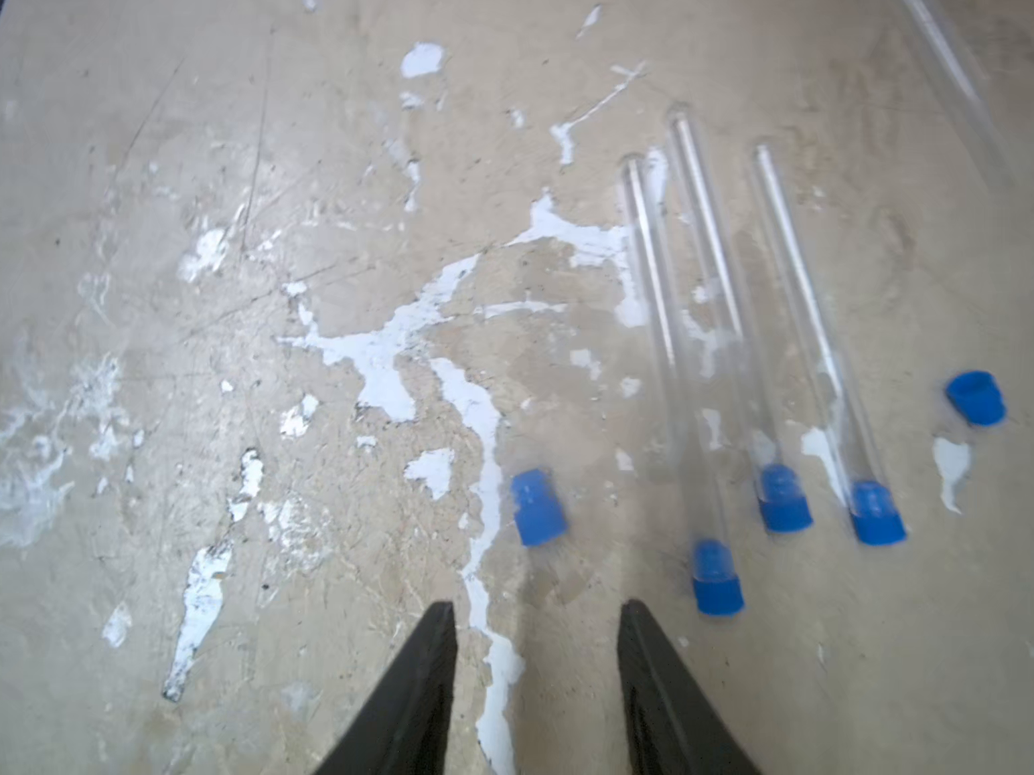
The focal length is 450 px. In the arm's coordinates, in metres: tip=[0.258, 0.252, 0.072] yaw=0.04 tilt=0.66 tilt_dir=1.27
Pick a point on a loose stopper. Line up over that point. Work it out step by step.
Loose stopper: at (538, 506)
Where the gripper would land: (492, 558)
Gap right in the picture ~ 0.015 m
Gap up in the picture ~ 0.016 m
Picture right, in the arm's axes = (cos(yaw), sin(yaw)) = (cos(0.04), sin(0.04)) = (0.999, 0.040)
Picture up, in the arm's axes = (-sin(yaw), cos(yaw)) = (-0.040, 0.999)
Move = gap right * picture right + gap up * picture up = 0.015 * (0.999, 0.040) + 0.016 * (-0.040, 0.999) = (0.014, 0.017) m
Goal = tip + move = (0.258, 0.252) + (0.014, 0.017) = (0.272, 0.269) m
Distance to move = sqrt(0.014**2 + 0.017**2) = 0.022 m
Lined up before the move (within 0.02 m)? 0.022 >= 0.02, so no
